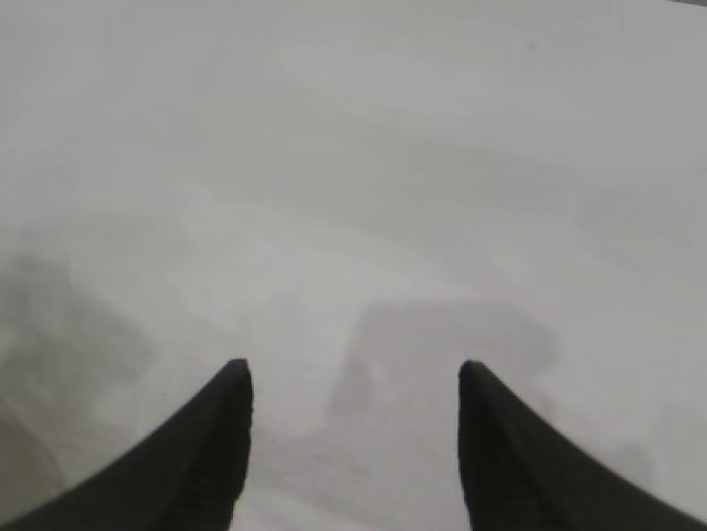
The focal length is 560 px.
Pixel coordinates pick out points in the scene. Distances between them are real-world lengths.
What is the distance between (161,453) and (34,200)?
10.66 inches

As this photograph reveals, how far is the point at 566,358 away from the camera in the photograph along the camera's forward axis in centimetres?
23.8

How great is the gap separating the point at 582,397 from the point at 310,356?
4.59 inches

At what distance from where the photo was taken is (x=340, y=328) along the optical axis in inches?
10.18

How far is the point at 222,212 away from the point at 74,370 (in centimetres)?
10.5

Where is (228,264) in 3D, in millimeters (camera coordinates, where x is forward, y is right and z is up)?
(276, -63, -6)

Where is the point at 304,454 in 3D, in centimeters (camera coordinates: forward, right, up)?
(25.0, -2.3, -8.8)

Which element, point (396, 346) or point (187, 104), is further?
point (187, 104)

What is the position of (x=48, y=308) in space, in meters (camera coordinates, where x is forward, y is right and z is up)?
(0.290, -0.157, -0.028)

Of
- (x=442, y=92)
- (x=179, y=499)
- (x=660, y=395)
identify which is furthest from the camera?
(x=442, y=92)

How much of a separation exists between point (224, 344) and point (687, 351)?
199mm

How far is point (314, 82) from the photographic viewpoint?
290 millimetres

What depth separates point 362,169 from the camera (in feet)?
0.900

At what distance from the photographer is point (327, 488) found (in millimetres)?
245

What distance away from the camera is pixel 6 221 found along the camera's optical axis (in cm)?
30.6

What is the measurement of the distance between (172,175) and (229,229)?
0.146 feet

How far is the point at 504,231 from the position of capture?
0.835 ft

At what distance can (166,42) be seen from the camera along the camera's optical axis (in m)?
0.314

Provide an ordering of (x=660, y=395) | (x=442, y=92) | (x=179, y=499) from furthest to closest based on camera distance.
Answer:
(x=442, y=92)
(x=660, y=395)
(x=179, y=499)

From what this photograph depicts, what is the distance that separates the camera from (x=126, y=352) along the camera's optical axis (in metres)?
0.276

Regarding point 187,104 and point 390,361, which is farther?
point 187,104

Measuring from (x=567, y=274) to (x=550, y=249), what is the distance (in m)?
0.013
